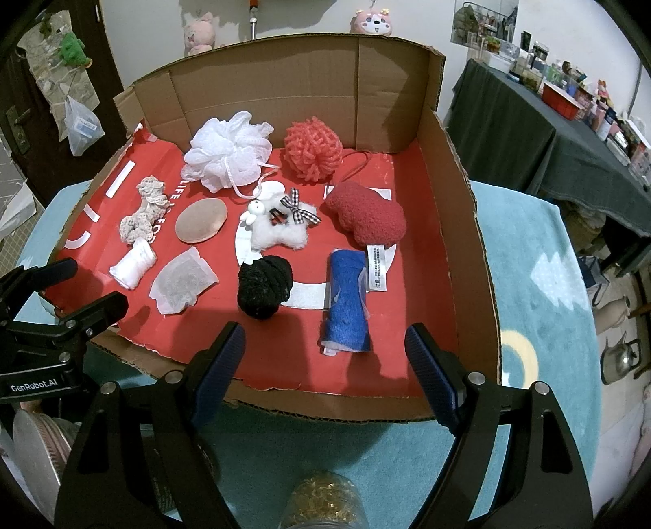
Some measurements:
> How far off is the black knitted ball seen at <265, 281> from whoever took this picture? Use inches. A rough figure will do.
Its depth is about 6 in.
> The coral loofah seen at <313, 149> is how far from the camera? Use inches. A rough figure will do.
Roughly 8 in from the viewpoint.
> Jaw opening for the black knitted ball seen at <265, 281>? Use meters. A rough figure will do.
Around 0.03 m, I'd say.
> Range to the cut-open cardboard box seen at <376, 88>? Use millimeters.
Roughly 203 mm.
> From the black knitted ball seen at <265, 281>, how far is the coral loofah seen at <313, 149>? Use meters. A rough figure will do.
Just about 0.12 m.
